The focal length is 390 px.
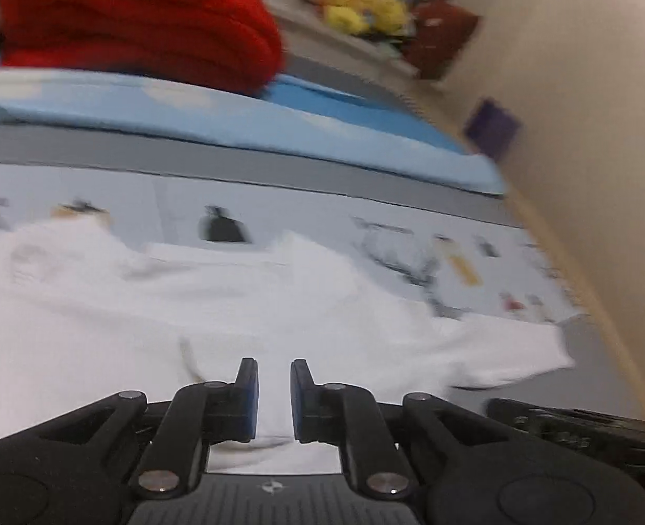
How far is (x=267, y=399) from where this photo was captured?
1.037 ft

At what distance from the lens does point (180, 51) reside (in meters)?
0.60

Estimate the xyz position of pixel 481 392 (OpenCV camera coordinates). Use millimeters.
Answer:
(214, 168, 465)

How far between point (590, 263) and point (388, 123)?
936 millimetres

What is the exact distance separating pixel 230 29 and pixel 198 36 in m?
0.06

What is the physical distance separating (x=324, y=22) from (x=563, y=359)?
1.27 m

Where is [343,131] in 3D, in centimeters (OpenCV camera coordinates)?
(4.8, -27.3, 78.7)

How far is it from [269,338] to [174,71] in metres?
0.56

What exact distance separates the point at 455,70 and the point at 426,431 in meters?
1.78

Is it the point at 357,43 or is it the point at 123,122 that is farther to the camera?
the point at 357,43

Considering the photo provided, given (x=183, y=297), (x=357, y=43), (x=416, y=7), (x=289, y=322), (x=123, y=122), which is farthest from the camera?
(x=416, y=7)

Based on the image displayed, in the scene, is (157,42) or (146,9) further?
(157,42)

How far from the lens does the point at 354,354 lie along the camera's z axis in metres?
0.41

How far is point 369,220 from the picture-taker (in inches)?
24.73

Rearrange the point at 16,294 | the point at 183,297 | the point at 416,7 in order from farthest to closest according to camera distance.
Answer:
the point at 416,7 > the point at 183,297 > the point at 16,294

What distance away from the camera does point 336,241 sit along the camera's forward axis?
542mm

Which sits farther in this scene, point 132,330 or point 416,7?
point 416,7

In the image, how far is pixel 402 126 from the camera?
1.11 meters

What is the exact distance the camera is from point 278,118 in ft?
2.29

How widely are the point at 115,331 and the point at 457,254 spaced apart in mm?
608

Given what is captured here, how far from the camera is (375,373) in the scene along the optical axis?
1.318ft

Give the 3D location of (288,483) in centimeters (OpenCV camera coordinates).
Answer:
(-0.5, 3.8, 5.9)

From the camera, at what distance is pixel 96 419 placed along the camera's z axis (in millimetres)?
75
